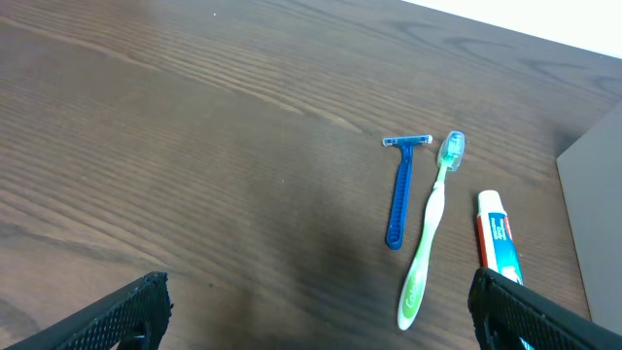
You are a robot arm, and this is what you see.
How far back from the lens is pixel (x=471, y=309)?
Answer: About 8.8 centimeters.
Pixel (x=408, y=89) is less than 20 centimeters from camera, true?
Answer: No.
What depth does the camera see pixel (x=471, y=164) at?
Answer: About 30.1 centimeters.
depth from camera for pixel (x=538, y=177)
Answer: About 30.3 centimeters.
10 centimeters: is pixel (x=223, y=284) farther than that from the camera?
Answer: Yes.
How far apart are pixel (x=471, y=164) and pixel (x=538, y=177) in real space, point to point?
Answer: About 6.8 centimeters.
